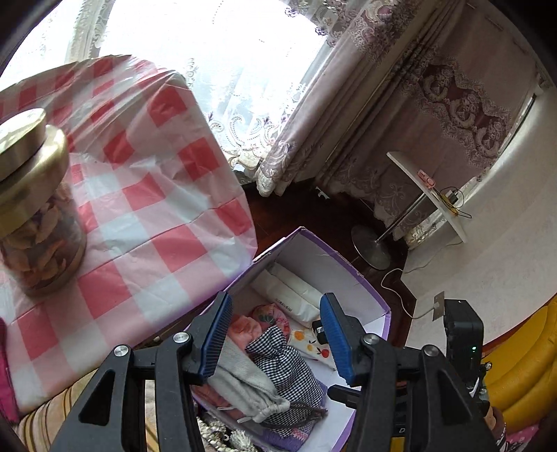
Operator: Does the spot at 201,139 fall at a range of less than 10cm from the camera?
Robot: No.
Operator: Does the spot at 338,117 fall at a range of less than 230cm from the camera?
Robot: Yes.
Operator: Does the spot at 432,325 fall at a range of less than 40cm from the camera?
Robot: No.
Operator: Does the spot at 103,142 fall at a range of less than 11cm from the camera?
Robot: No.
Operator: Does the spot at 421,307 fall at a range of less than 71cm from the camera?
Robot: No.
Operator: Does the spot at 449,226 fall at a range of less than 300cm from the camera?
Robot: Yes.
